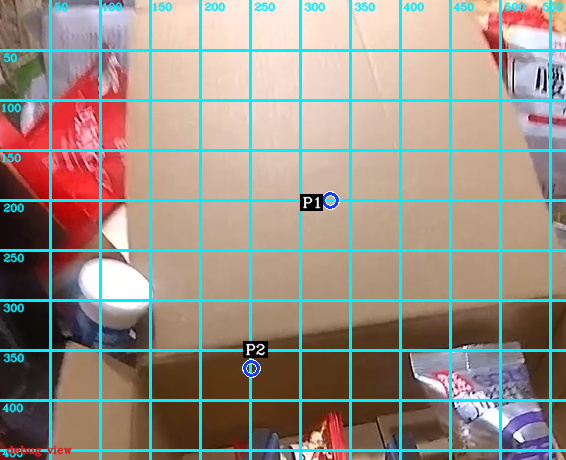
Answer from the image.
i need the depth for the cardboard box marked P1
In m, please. 0.241 metres
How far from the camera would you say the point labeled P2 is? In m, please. 0.222 metres
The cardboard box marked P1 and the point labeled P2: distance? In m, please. 0.092 metres
